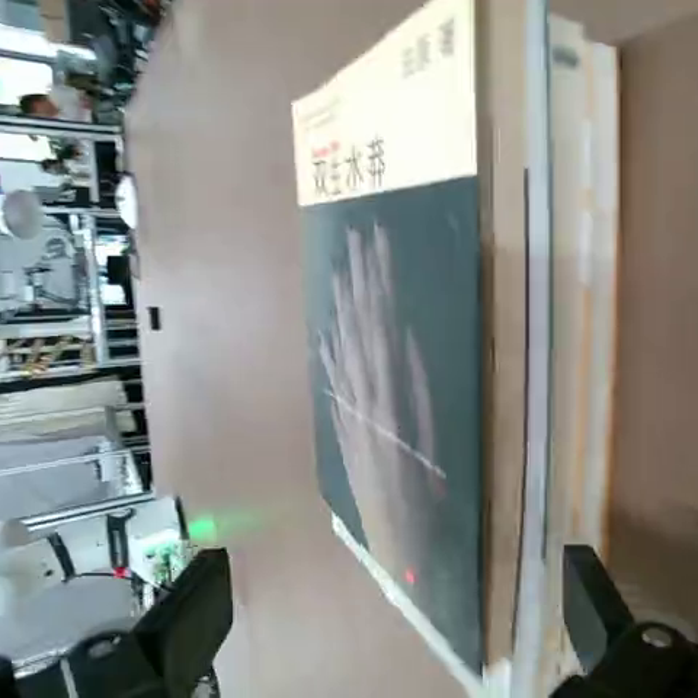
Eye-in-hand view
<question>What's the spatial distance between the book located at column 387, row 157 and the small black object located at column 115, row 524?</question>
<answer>129.7 centimetres</answer>
